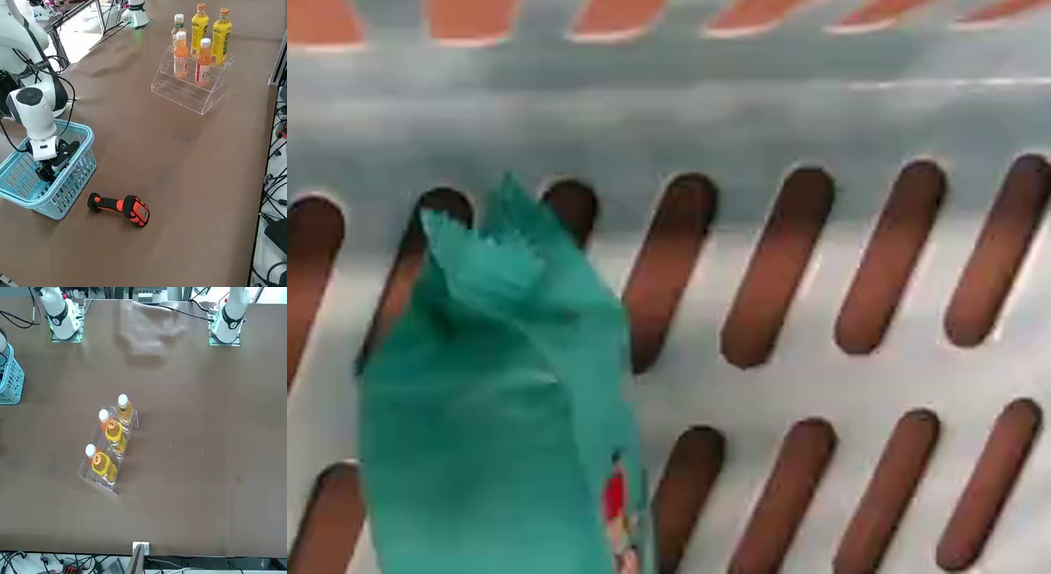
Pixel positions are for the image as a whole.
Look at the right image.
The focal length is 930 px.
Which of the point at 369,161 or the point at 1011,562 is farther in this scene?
the point at 1011,562

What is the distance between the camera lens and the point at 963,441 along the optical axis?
187 millimetres

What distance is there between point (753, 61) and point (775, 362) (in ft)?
0.18

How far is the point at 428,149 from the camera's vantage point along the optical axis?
15.6 cm

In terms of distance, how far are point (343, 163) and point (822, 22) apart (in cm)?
8.0

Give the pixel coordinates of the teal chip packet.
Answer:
[507, 559]

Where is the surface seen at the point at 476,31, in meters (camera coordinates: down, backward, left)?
(-0.035, -0.128, 0.026)

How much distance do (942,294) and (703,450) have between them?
54 mm

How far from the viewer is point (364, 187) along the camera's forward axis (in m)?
0.15

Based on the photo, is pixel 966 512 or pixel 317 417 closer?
pixel 317 417

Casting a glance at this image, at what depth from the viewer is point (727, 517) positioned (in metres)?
0.18

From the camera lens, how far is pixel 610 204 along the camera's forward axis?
0.539 ft

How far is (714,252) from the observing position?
17.0cm

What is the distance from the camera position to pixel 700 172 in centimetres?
16.7

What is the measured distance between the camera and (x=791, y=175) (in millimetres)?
171

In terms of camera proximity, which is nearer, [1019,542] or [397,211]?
[397,211]

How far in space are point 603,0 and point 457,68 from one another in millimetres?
40

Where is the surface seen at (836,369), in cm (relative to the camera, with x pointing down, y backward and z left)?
(1.6, -17.8, -3.1)
